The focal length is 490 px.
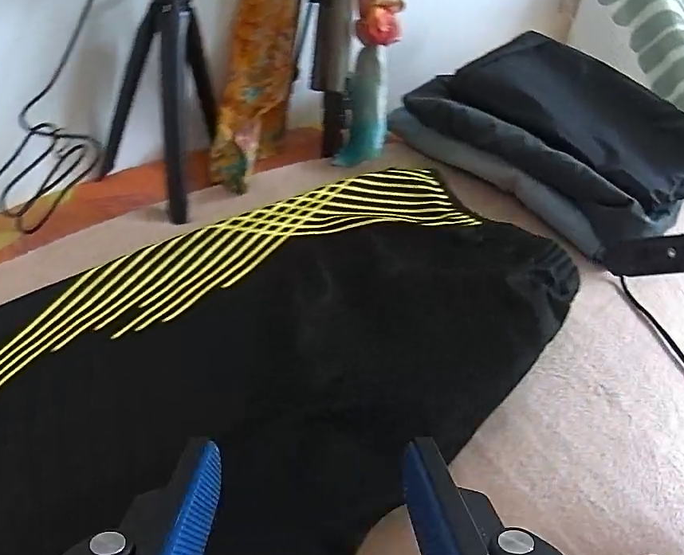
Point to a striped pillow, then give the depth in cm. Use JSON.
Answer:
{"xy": [665, 33], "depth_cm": 58.9}

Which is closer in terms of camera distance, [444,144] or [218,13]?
[218,13]

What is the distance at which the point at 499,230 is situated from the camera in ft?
1.100

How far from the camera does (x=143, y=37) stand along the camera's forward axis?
12.39 inches

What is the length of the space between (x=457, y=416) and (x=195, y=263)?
0.179m

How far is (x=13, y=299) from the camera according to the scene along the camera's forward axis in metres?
0.255

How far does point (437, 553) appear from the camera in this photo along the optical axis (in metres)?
0.080

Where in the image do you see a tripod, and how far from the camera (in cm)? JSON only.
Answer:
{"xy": [178, 33], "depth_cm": 30.8}

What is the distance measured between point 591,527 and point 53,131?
460mm

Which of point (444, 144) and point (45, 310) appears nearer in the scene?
point (45, 310)

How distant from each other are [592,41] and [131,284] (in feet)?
2.544

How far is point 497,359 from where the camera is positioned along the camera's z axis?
0.258 meters

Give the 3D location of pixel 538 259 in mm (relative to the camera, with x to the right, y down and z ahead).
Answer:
(127, -13, 300)

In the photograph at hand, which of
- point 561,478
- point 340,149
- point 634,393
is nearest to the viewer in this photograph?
point 561,478

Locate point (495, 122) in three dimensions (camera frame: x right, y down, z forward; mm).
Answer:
(141, -144, 420)

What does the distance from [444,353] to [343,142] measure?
252 millimetres

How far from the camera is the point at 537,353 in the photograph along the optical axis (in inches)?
10.41

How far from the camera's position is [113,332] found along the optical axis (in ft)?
0.796

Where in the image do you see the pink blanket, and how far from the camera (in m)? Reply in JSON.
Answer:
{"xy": [625, 431], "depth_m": 0.247}

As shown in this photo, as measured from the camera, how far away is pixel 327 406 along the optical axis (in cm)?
22.4
